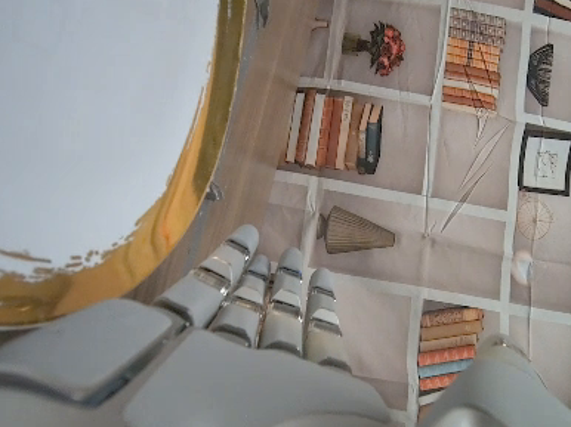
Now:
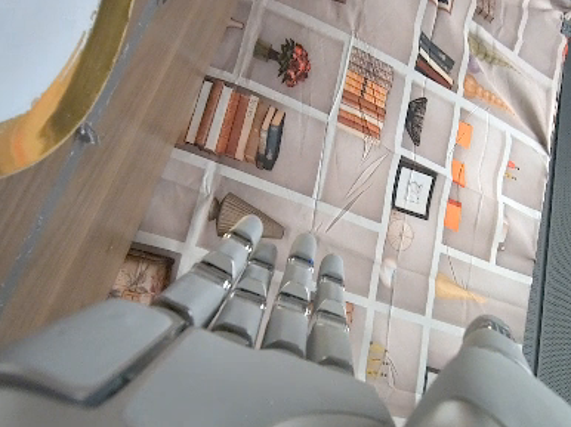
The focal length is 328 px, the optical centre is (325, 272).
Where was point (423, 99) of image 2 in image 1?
[548, 46]
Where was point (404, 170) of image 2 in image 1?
[531, 140]
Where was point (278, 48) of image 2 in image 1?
[367, 36]
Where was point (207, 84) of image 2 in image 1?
[300, 97]
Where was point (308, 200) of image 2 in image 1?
[418, 198]
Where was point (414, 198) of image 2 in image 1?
[548, 172]
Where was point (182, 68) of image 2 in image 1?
[279, 89]
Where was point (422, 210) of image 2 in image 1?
[560, 185]
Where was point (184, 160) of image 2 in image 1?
[287, 180]
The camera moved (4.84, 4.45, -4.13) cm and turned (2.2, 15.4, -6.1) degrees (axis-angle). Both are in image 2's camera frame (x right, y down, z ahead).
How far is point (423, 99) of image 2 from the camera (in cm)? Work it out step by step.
Same point in image 1: (548, 46)
Lens distortion: small, but non-square pixels can throw off triangulation
Depth ~ 77.6 cm
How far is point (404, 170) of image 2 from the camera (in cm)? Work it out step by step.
Same point in image 1: (531, 140)
Lens distortion: small, but non-square pixels can throw off triangulation
Depth ~ 73.9 cm
